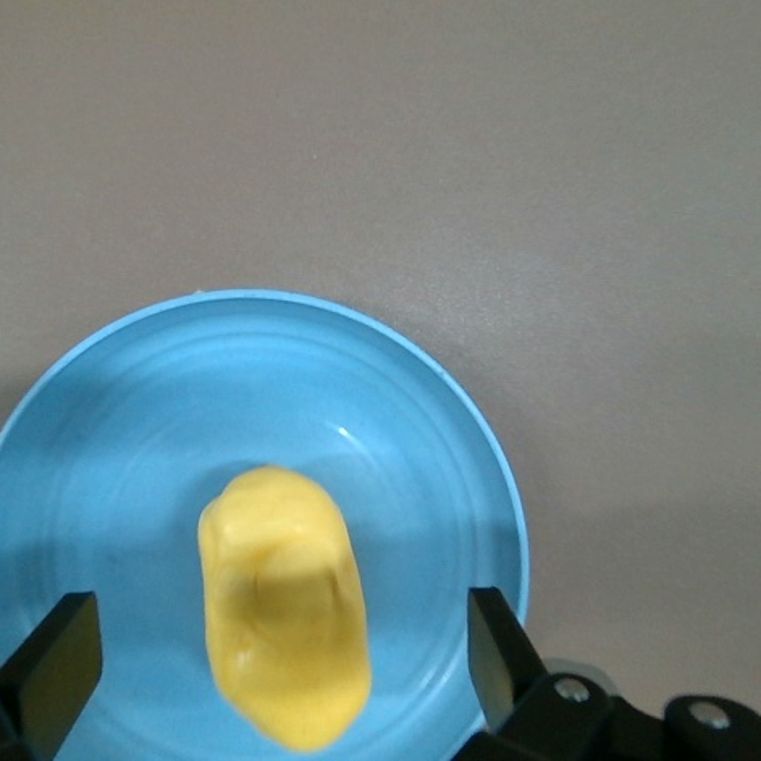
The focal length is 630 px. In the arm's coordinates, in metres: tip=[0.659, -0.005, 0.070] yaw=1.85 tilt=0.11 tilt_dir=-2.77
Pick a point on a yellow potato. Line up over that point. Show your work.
Yellow potato: at (285, 624)
Where the gripper would land: (289, 576)
Error right in the image ≈ -0.001 m
Error up in the image ≈ -0.014 m
Image right, in the arm's axes = (cos(yaw), sin(yaw)) = (cos(1.85), sin(1.85)) = (-0.276, 0.961)
Image up, in the arm's axes = (-sin(yaw), cos(yaw)) = (-0.961, -0.276)
Move = error right × image right + error up × image up = -0.001 × (-0.276, 0.961) + (-0.014) × (-0.961, -0.276) = (0.014, 0.003) m
New position = tip + move = (0.659, -0.005) + (0.014, 0.003) = (0.673, -0.002) m
Distance to move = √(0.014² + 0.003²) = 0.014 m
Lined up before the move (within 0.02 m)? 0.014 < 0.02, so yes
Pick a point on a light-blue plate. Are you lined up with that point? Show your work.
Light-blue plate: at (96, 454)
Where the gripper would land: (289, 576)
Error right in the image ≈ -0.073 m
Error up in the image ≈ 0.031 m
Image right, in the arm's axes = (cos(yaw), sin(yaw)) = (cos(1.85), sin(1.85)) = (-0.276, 0.961)
Image up, in the arm's axes = (-sin(yaw), cos(yaw)) = (-0.961, -0.276)
Move = error right × image right + error up × image up = -0.073 × (-0.276, 0.961) + 0.031 × (-0.961, -0.276) = (-0.010, -0.079) m
New position = tip + move = (0.659, -0.005) + (-0.010, -0.079) = (0.649, -0.084) m
Distance to move = √((-0.010)² + (-0.079)²) = 0.080 m
Lined up (within 0.02 m)? 0.080 ≥ 0.02, so no
